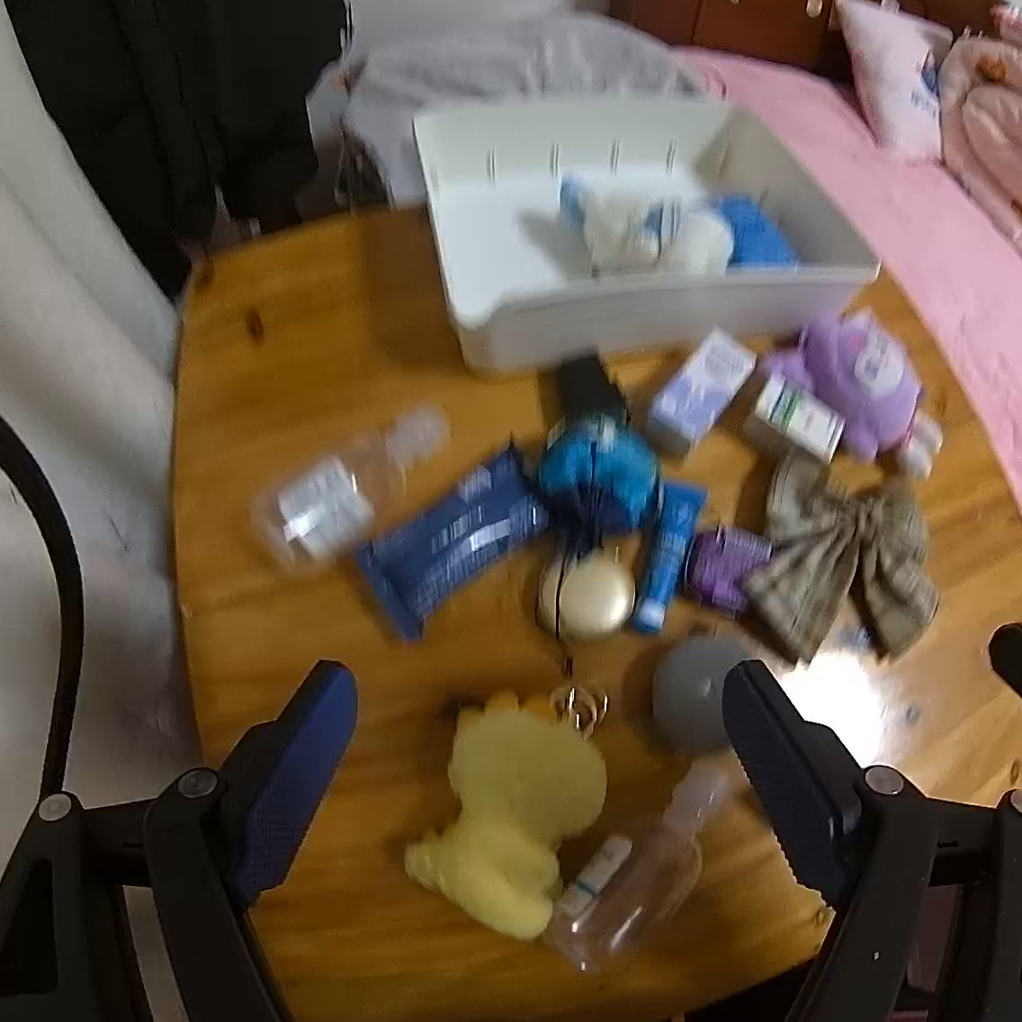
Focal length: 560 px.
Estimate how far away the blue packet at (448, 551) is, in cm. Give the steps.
Actual size ~ 10.8 cm
Opposite edges: (378, 600), (535, 492)
Size in pixels = sqrt((535 - 378)**2 + (600 - 492)**2) = 191 px
Depth = focal length * actual size / size in pixels = 560 * 10.8 / 191 = 31.7 cm
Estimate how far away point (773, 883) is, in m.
0.258
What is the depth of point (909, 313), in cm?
42.2
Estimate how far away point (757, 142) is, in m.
0.382
